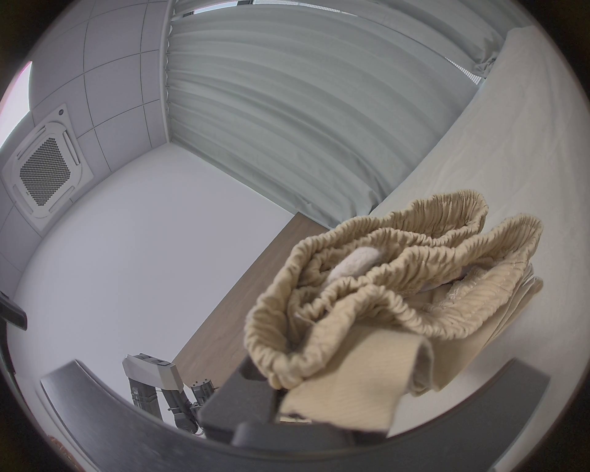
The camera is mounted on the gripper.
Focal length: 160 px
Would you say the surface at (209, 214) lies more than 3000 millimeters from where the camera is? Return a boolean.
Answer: False
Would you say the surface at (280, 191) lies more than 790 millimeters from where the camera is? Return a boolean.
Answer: True
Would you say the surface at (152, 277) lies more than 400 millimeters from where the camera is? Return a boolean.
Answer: True
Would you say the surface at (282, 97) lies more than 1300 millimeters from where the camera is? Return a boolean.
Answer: False
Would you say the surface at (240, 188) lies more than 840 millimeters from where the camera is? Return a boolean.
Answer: True
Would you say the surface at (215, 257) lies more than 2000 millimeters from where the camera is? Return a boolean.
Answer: False
